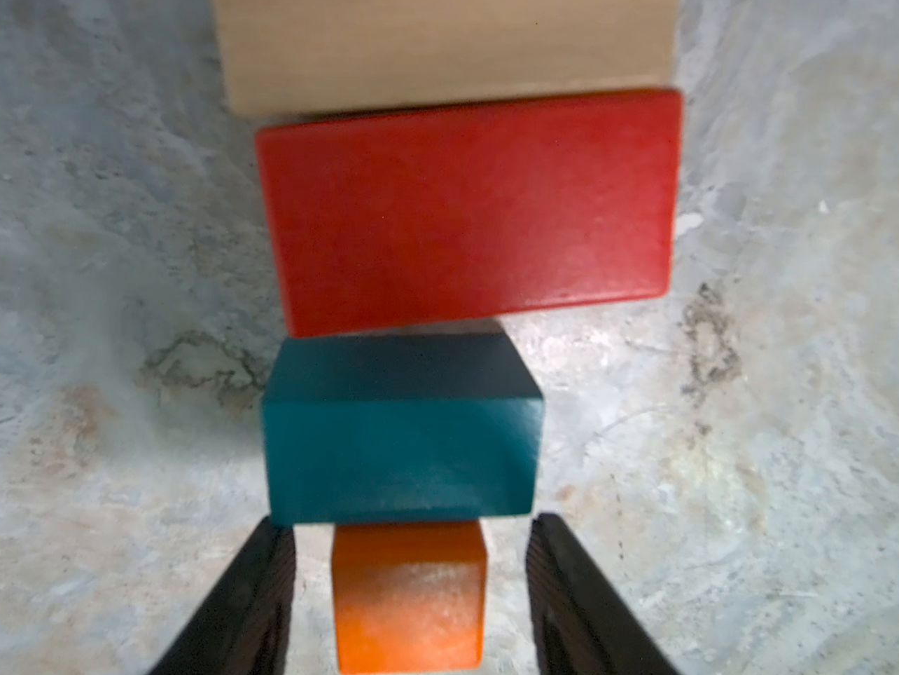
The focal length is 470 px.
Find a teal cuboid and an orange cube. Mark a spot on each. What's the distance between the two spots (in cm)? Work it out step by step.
Teal cuboid: at (399, 423), depth ≈ 8.2 cm
Orange cube: at (409, 571), depth ≈ 8.5 cm
Offset across the image ≈ 2.6 cm
Depth offset = 8.5 − 8.2 = 0.3 cm
Straight-line distance = √(offset across the image² + depth offset²) = √(2.6² + 0.3²) = 2.6 cm
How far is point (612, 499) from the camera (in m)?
0.121
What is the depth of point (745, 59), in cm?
9.0
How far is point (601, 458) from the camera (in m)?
0.117
